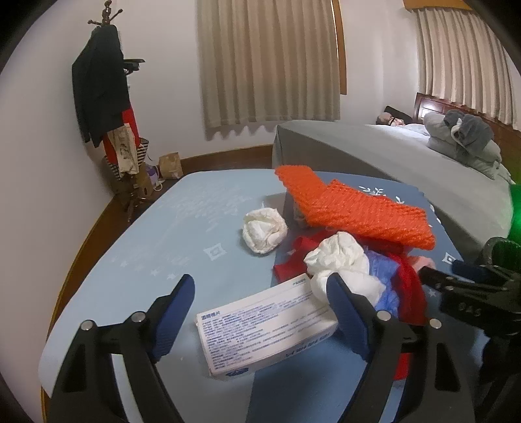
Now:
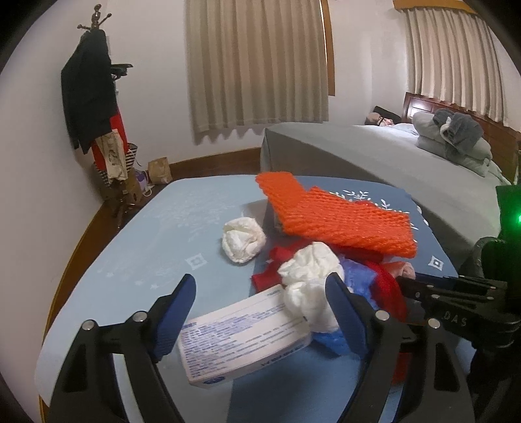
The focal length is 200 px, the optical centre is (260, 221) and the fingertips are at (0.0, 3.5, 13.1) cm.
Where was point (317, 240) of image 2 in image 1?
[341, 230]
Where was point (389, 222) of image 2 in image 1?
[407, 216]
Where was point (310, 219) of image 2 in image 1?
[334, 209]
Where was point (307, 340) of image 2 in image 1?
[333, 329]
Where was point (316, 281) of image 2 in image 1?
[343, 268]
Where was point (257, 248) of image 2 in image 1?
[279, 238]
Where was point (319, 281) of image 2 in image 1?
[346, 269]
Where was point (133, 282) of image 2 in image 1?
[148, 271]
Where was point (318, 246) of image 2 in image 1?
[343, 236]
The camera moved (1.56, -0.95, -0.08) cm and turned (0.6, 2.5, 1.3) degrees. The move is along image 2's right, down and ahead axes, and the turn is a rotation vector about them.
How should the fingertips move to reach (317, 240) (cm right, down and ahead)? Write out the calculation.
Same point in image 1: (341, 230)
Lens distortion: too large to triangulate
Depth by eye ≈ 18.7 cm
Right of the camera ≈ 5.5 cm
Down from the camera ≈ 1.8 cm
Offset = (right, down, depth) − fingertips = (5.5, 1.8, 18.7) − (0.0, 3.5, 13.1) = (5.5, -1.7, 5.6) cm
Is that point where the fingertips would close? no
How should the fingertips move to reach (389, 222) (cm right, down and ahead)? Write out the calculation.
Same point in image 1: (407, 216)
Lens distortion: too large to triangulate
Depth by eye ≈ 19.7 cm
Right of the camera ≈ 15.0 cm
Down from the camera ≈ 0.1 cm
Offset = (right, down, depth) − fingertips = (15.0, 0.1, 19.7) − (0.0, 3.5, 13.1) = (15.0, -3.4, 6.6) cm
Is that point where the fingertips would close? no
